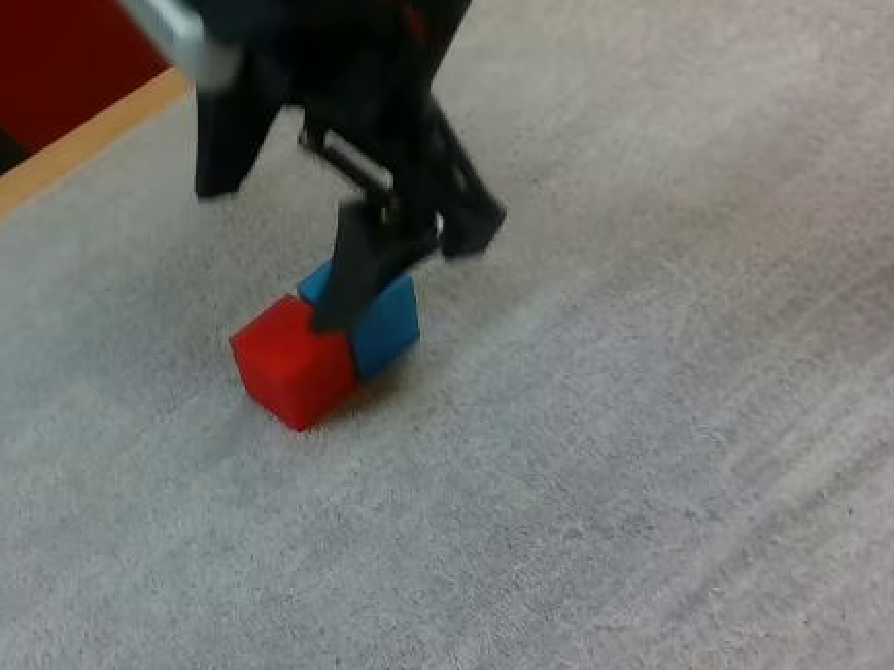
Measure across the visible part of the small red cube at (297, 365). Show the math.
True span ≈ 5.4 cm
Edge pixels: (259, 315), (332, 410)
Span in pixels = sqrt((332 - 259)^2 + (410 - 315)^2) = 120 px
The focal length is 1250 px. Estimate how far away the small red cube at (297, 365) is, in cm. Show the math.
Distance from the camera = focal length * true span / span in pixels = 1250 * 5.4 / 120 = 56.2 cm
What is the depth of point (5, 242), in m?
0.70
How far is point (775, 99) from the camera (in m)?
0.66
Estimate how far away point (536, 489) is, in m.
0.53
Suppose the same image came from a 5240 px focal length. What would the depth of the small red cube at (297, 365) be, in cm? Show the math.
Distance from the camera = focal length * true span / span in pixels = 5240 * 5.4 / 120 = 235.8 cm
